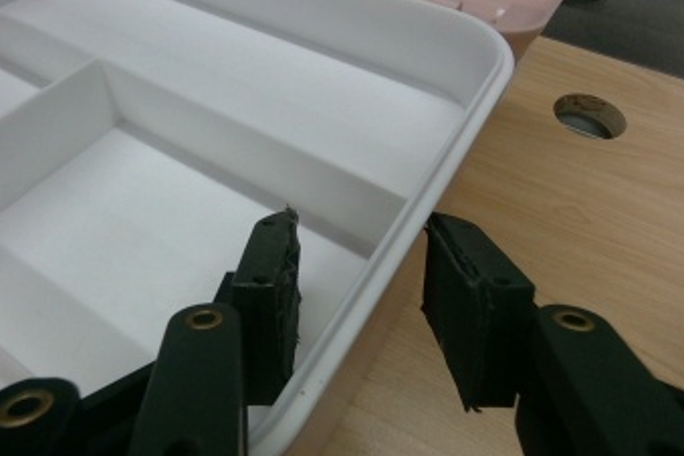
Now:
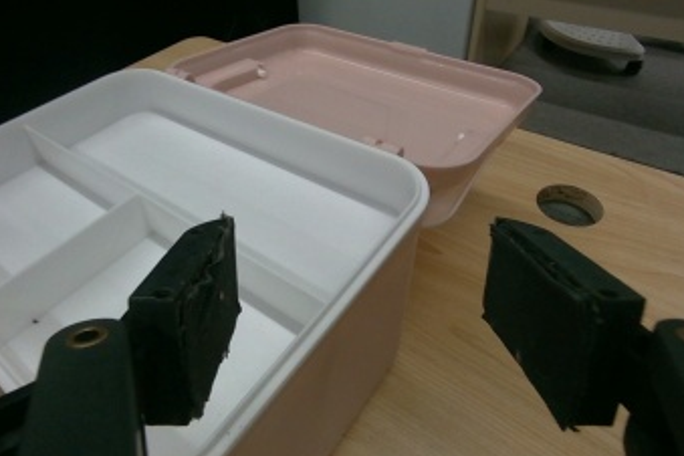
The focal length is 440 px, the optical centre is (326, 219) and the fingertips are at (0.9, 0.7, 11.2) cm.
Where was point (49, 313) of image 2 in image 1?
out of view
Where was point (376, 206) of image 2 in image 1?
[423, 87]
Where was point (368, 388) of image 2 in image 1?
[389, 323]
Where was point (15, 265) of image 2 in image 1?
out of view
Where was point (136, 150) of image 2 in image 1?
[87, 17]
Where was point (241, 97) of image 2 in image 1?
out of view
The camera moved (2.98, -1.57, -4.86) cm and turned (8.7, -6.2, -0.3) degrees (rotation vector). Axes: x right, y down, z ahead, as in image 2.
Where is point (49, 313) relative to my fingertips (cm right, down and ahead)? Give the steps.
In image 1: out of view, so can't triangulate
Depth by eye ≈ 17.5 cm
Right of the camera = (x - centre x) · depth / focal length = (49 - 326) · 17.5 / 440 = -11.0 cm
Down from the camera = (y - centre y) · depth / focal length = (313 - 219) · 17.5 / 440 = 3.7 cm
From the fingertips = (right, down, depth) - fingertips = (-11.0, 3.7, 17.5) - (0.9, 0.7, 11.2) = (-11.9, 3.0, 6.3) cm
Would the fingertips close on that exact spot? no
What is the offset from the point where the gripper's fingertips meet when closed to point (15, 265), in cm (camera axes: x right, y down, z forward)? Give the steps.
In image 1: out of view, so can't triangulate
Depth by eye ≈ 19.4 cm
Right of the camera ≈ -13.9 cm
Down from the camera ≈ 2.0 cm
From the fingertips = (right, down, depth) - fingertips = (-13.9, 2.0, 19.4) - (0.9, 0.7, 11.2) = (-14.8, 1.3, 8.2) cm
Would the fingertips close on that exact spot? no
